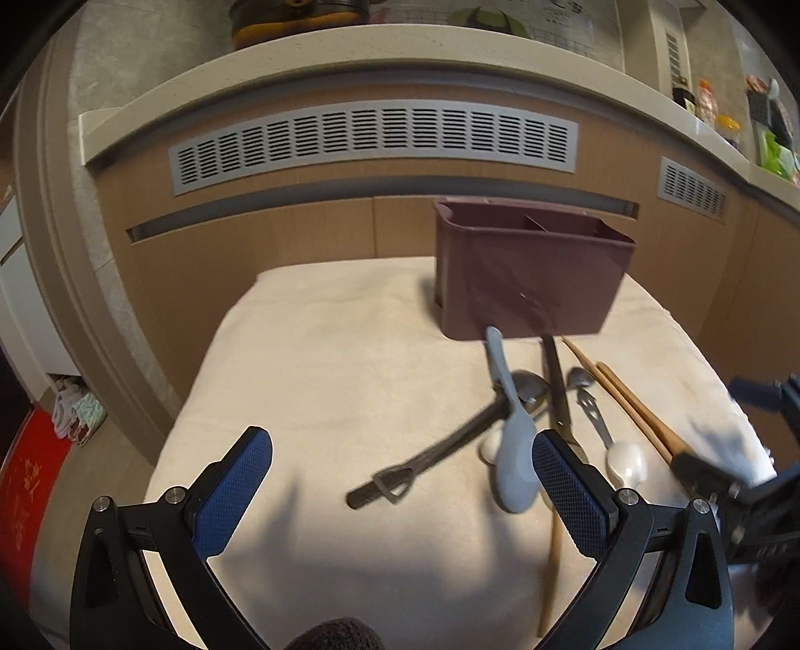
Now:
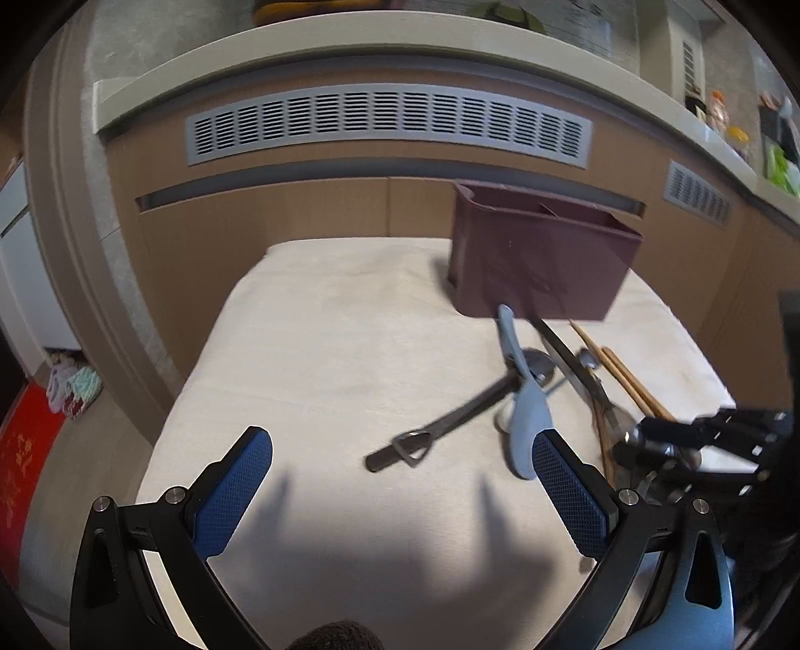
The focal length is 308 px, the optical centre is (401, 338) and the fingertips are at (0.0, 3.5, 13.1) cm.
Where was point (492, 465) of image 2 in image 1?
[477, 499]
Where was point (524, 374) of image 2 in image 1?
[512, 400]
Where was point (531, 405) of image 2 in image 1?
[520, 432]
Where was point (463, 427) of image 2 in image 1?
[446, 461]
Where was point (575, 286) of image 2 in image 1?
[567, 299]
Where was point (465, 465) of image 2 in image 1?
[449, 499]
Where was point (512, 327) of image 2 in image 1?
[500, 350]
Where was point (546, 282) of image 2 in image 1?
[537, 297]
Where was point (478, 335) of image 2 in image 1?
[465, 360]
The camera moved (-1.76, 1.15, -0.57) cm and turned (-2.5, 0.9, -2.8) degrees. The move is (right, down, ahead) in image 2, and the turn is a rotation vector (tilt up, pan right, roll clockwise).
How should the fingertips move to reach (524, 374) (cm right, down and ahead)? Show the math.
Match in image 1: (512, 400)
Lens distortion: too large to triangulate
Depth by eye ≈ 20.1 cm
Right of the camera ≈ 8.6 cm
Down from the camera ≈ 2.5 cm
Offset = (right, down, depth) - fingertips = (8.6, 2.5, 20.1) - (0.0, 3.5, 13.1) = (8.6, -1.0, 7.0) cm
Would closing now pinch that exact spot? no
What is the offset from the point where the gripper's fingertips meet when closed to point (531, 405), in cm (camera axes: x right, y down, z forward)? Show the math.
Match in image 1: (520, 432)
Lens distortion: too large to triangulate
Depth by eye ≈ 17.2 cm
Right of the camera ≈ 7.9 cm
Down from the camera ≈ 4.1 cm
Offset = (right, down, depth) - fingertips = (7.9, 4.1, 17.2) - (0.0, 3.5, 13.1) = (7.9, 0.6, 4.1) cm
Would closing now pinch that exact spot? no
